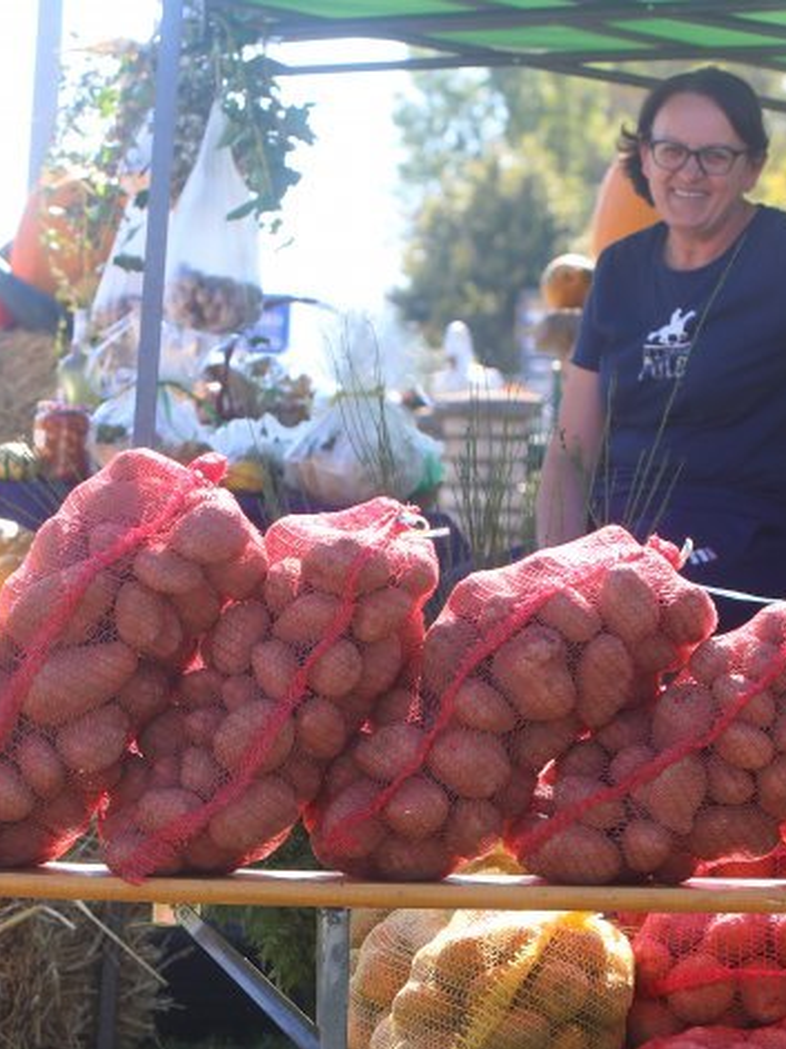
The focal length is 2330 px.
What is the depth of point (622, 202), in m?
6.957
